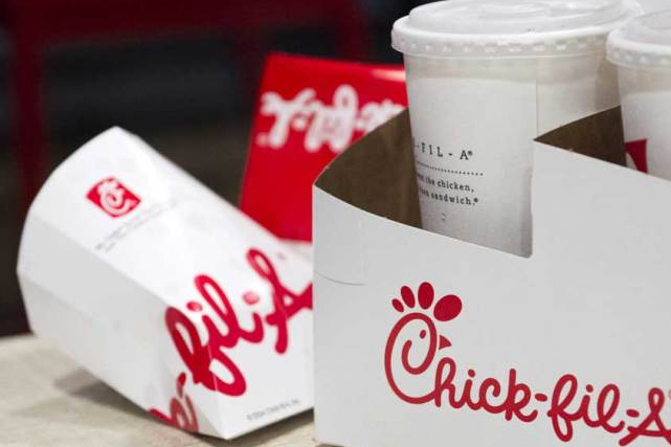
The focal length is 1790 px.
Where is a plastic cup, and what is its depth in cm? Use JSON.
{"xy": [499, 99], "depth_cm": 67.6}
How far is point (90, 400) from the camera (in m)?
0.771
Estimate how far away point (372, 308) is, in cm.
68.6
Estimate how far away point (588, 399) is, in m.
0.654
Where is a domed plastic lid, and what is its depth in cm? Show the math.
Pixel: (512, 24)
Edges: (393, 35), (640, 12)
Size in the image = sqrt((640 - 393)^2 + (35 - 12)^2) = 248 px
Real size: about 9.5 cm
Depth = focal length * real size / size in the image = 1790 * 9.5 / 248 = 68.6 cm
